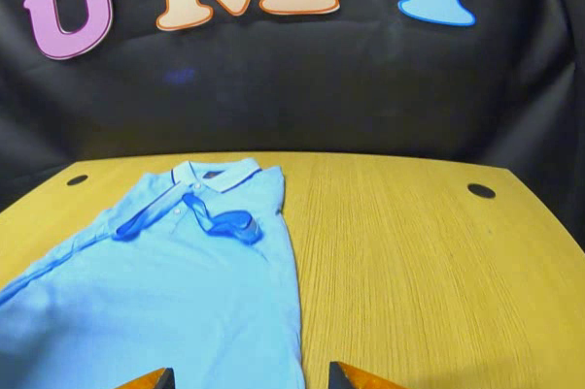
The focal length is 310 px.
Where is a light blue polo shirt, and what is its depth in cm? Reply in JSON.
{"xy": [163, 289], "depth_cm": 31.5}
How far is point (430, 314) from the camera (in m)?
0.24
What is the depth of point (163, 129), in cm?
64.9
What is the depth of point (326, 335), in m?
0.25
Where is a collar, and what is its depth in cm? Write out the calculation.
Pixel: (189, 173)
Opposite edges: (172, 178), (252, 174)
Apparent size = √((252 - 172)² + (178 - 174)²) = 80 px
Real size ≈ 15.1 cm
Depth = focal length × real size / apparent size = 310 × 15.1 / 80 = 58.5 cm
